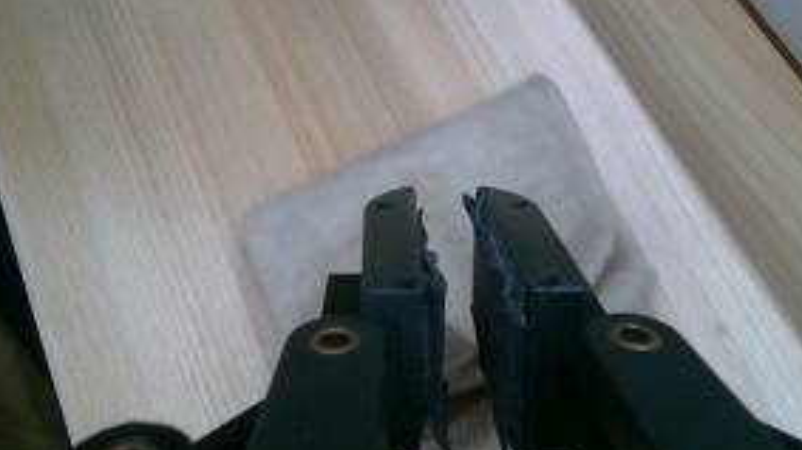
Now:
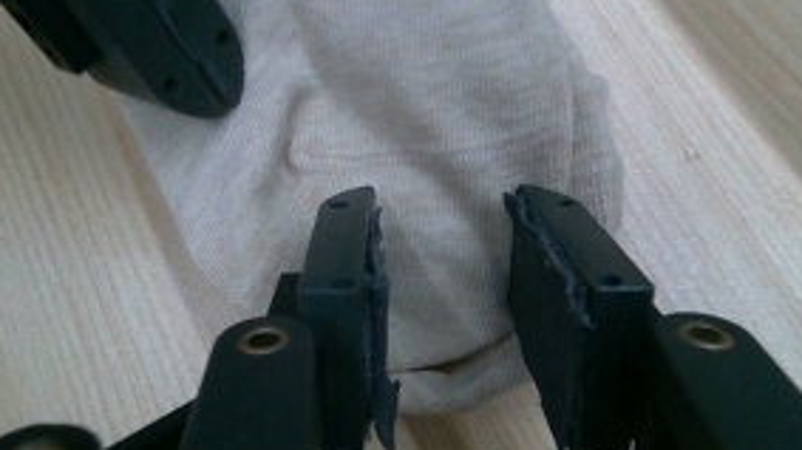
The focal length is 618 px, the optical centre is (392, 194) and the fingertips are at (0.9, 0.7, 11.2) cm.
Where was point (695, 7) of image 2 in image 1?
[730, 195]
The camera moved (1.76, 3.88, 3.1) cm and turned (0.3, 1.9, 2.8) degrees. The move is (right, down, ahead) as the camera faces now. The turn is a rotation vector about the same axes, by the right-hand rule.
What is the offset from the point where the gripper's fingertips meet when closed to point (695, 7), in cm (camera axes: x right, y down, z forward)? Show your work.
In image 1: (730, 195)
Lens distortion: small
With the camera's turn undone = (730, 195) rotated by (-0.3, -1.9, -2.8) degrees = (704, 182)
Disparity in y = 182 - 7 = 175 px
Pixels from centre = 182 - 194 = -12 px
Depth = (focal length * move down - pixels from centre * move ahead) / disparity = (618 * 3.88 - (-12) * 3.1) / 175 = (2397.84 - (-37.2)) / 175 = 2435.04 / 175 = 13.9 cm
Right of the camera = (x - centre x) * depth / focal length = (695 - 392) * 13.9 / 618 = 6.8 cm
Down from the camera = (y - centre y) * depth / focal length = (7 - 194) * 13.9 / 618 = -4.2 cm
Offset = (right, down, depth) - fingertips = (6.8, -4.2, 13.9) - (0.9, 0.7, 11.2) = (5.9, -4.9, 2.7) cm
Is that point where the fingertips would close? no
